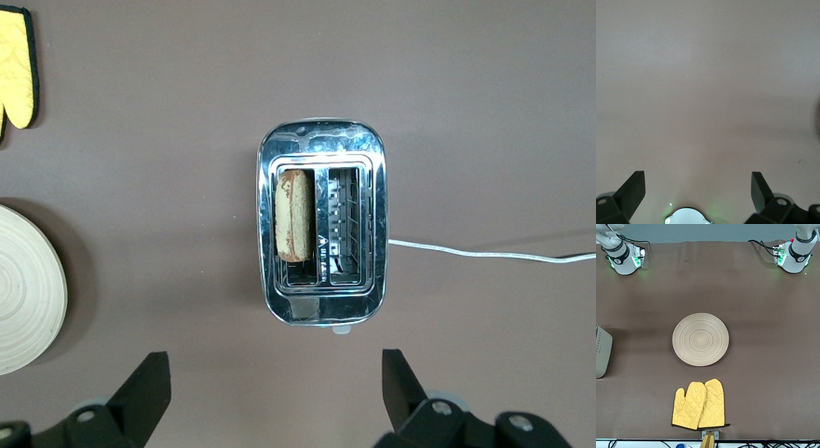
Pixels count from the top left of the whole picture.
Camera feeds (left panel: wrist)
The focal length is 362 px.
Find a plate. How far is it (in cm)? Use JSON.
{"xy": [26, 289], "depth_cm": 59.9}
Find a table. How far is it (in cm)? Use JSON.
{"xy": [483, 308], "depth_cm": 61.9}
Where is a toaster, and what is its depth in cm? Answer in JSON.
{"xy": [321, 305], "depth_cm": 43.3}
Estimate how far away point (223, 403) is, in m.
0.65
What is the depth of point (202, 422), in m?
0.65
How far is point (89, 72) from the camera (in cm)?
57.8
